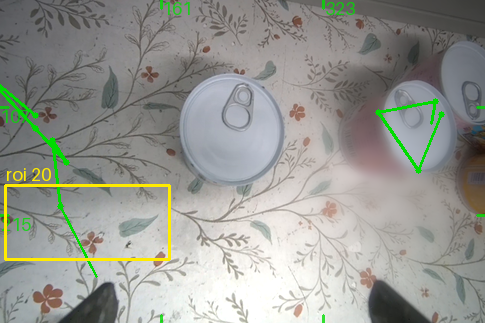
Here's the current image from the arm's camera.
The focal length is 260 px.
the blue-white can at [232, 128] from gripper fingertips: 10.8 cm
